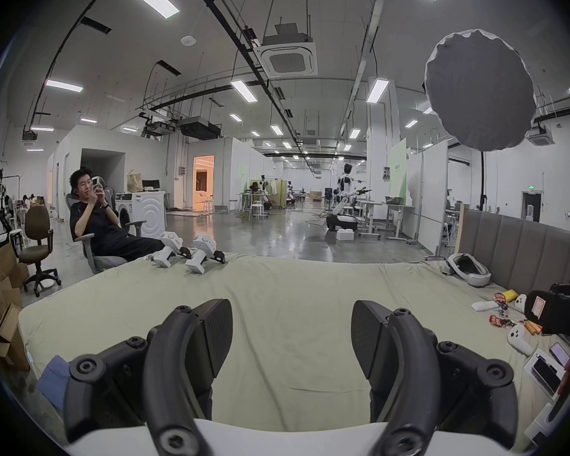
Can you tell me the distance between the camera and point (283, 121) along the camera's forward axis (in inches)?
258.05

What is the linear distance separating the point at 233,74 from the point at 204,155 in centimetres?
377.1

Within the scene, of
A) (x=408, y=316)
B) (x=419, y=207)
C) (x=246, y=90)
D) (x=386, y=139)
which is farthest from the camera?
(x=386, y=139)

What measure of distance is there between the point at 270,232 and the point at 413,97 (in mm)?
6968

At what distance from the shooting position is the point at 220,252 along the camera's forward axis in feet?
3.186

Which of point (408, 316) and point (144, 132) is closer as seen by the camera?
point (408, 316)

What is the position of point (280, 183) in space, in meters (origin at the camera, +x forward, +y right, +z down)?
(7.068, -0.171, -1.706)

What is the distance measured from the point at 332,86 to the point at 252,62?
3.650 meters

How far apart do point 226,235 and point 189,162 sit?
513.2cm

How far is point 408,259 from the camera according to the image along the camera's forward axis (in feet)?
7.694

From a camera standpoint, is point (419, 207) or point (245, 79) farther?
point (245, 79)

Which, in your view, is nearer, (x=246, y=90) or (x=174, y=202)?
(x=246, y=90)

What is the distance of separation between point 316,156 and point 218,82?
4523 millimetres

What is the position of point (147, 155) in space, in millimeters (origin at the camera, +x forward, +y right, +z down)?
(5583, -5271, -2691)

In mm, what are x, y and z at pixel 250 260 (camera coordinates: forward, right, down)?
(1034, -195, 183)

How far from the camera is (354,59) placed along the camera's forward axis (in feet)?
11.942

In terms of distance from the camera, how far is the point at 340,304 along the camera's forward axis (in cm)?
61.0

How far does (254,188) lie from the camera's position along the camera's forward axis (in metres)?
6.422

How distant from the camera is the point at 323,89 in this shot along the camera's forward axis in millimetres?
5473

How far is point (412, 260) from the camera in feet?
7.527

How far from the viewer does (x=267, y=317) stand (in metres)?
0.538

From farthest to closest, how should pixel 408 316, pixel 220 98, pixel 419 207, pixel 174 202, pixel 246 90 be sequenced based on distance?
pixel 174 202 → pixel 220 98 → pixel 246 90 → pixel 419 207 → pixel 408 316

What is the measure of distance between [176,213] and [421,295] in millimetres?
7132
